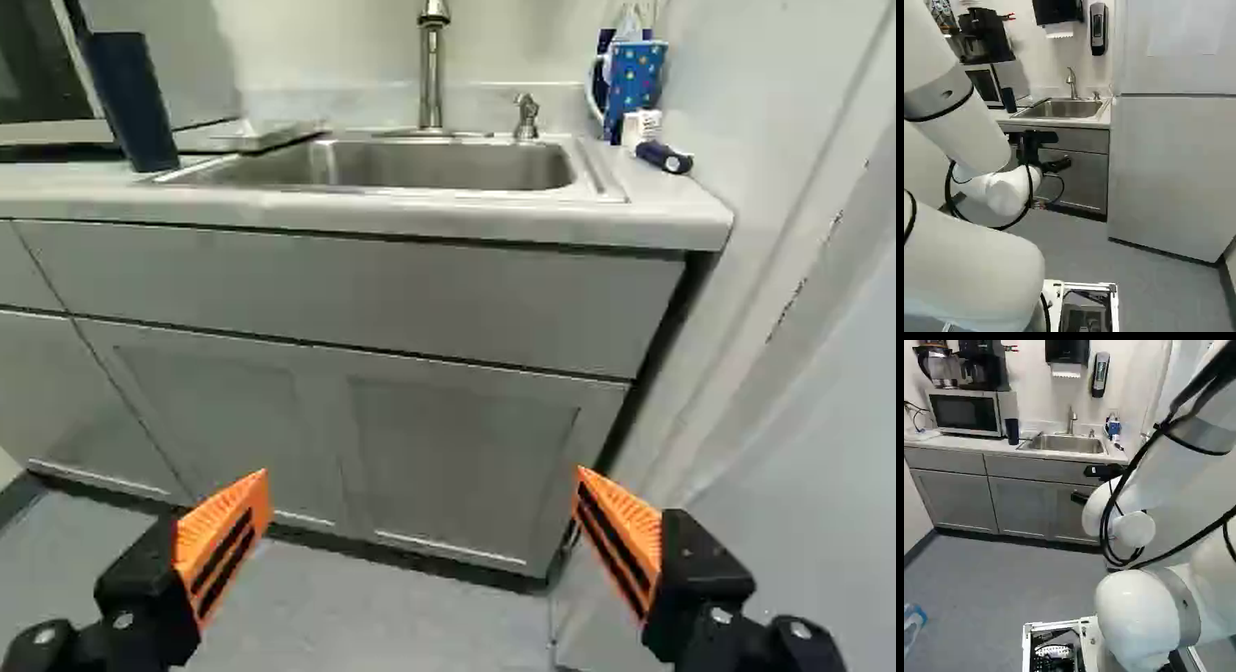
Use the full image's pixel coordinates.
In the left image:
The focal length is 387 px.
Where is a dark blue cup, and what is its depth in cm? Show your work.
Position in the image: (131, 106)
Edges: (104, 110), (160, 92)
Size in the image = √((160 - 104)² + (110 - 92)²) = 59 px
Actual size ≈ 8.3 cm
Depth = focal length · actual size / size in the image = 387 · 8.3 / 59 = 54.4 cm
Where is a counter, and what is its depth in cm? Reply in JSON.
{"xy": [59, 189], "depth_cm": 53.6}
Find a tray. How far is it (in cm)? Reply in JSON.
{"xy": [251, 136], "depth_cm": 69.1}
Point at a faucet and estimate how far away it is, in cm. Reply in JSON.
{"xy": [430, 63], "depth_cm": 71.7}
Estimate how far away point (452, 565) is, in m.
0.958
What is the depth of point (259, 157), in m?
0.705
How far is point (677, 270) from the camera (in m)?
0.418
